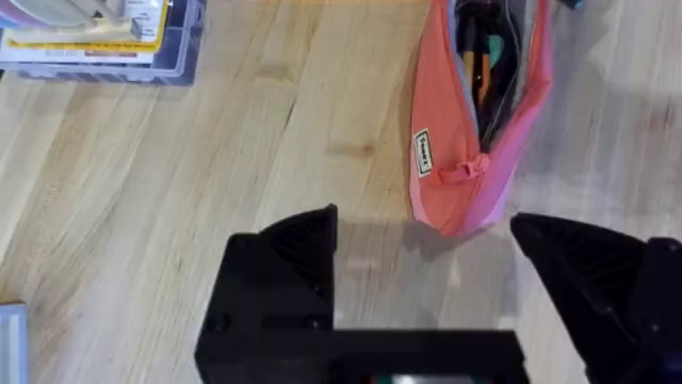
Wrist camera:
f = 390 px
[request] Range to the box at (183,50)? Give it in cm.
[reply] Approximately 37.4cm.
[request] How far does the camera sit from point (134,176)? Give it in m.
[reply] Approximately 0.385m.
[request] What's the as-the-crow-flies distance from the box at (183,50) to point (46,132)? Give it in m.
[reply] Approximately 0.174m.
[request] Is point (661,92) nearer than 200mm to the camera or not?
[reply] Nope.
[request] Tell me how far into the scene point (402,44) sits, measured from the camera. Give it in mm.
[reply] Approximately 388mm.
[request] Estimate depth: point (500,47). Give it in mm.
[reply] Approximately 335mm.
